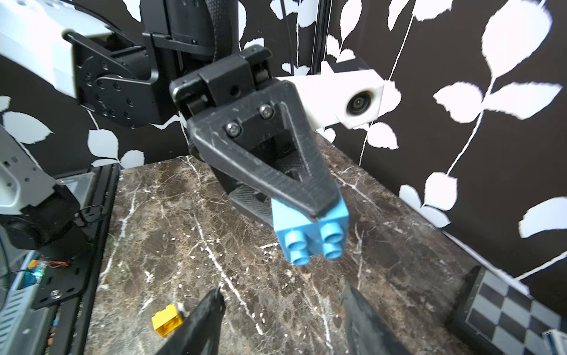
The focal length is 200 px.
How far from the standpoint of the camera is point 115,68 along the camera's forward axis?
16.3cm

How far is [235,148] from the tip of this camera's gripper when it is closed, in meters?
0.070

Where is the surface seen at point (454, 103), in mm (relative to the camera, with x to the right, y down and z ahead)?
(368, -157, 420)

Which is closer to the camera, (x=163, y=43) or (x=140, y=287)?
(x=163, y=43)

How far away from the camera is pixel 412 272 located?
0.402 metres

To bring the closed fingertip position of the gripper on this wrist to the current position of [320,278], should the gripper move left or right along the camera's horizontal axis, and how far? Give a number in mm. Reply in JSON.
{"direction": "right", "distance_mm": 77}

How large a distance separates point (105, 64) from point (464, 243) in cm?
69.3

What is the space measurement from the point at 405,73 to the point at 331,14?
1.088ft

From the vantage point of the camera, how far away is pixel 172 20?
0.478 feet

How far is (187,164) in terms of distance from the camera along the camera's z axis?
0.643 m

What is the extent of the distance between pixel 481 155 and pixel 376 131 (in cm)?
25.5

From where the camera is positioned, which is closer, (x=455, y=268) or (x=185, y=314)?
(x=185, y=314)

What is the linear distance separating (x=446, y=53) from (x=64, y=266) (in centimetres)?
85.4

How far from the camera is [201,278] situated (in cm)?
38.1

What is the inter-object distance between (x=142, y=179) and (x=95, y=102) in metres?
0.477

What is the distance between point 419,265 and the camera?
0.412 m

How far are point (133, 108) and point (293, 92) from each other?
0.151 meters

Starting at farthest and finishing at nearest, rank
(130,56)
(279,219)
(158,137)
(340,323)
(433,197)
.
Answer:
1. (158,137)
2. (433,197)
3. (340,323)
4. (130,56)
5. (279,219)

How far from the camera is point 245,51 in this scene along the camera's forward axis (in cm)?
11.8

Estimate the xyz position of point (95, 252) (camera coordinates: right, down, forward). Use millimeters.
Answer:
(-385, 134, 411)

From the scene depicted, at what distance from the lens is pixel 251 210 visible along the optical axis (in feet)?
0.435

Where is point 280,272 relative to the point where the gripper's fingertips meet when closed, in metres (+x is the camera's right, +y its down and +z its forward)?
(-0.001, 0.116, 0.298)

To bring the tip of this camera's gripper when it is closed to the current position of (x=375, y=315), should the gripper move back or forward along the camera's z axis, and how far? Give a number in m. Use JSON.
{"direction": "back", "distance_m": 0.021}

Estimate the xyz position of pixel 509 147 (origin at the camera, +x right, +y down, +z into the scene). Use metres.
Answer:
(0.419, -0.061, 0.363)

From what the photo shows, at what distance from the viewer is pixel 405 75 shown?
0.493 m

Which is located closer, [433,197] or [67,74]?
[67,74]

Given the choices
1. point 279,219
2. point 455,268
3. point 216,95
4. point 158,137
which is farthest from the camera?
point 158,137
